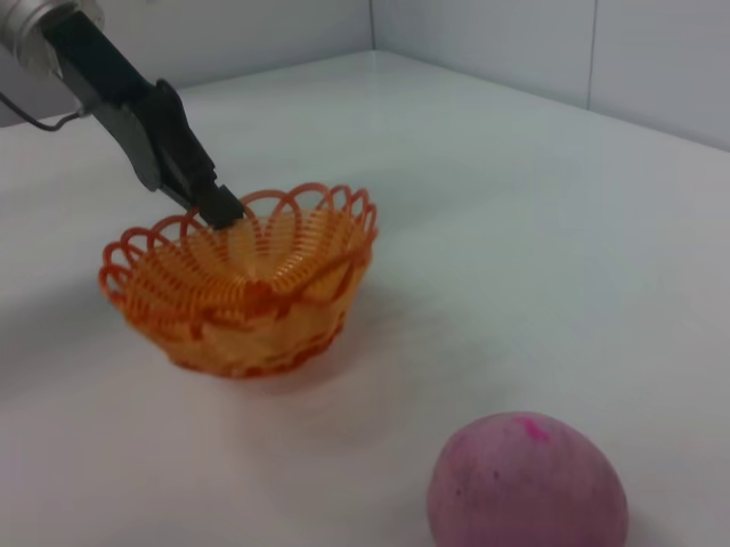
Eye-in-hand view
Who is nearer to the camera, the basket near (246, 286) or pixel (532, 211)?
The basket near (246, 286), it seems.
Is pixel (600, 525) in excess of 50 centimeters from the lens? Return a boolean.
False
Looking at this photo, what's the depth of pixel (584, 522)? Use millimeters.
Maybe 205 millimeters.
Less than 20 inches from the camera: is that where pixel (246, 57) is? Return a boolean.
False
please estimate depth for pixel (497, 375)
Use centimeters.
Close to 32.5 centimeters.
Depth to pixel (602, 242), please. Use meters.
0.429 meters from the camera.
